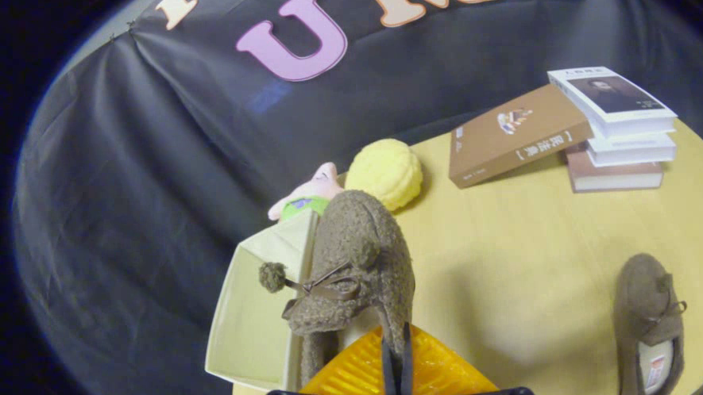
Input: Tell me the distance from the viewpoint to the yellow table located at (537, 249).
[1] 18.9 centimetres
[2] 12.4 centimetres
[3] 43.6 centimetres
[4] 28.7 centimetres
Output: [4] 28.7 centimetres
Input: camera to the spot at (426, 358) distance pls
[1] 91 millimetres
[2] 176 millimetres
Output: [1] 91 millimetres
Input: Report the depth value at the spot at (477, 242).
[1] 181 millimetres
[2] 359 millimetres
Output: [2] 359 millimetres
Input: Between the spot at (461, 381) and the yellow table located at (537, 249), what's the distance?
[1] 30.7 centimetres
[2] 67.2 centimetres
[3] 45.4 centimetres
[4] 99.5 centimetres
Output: [1] 30.7 centimetres
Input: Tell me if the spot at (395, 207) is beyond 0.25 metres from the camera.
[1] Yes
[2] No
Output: [1] Yes
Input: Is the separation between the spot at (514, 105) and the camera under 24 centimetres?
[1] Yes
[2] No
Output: [2] No
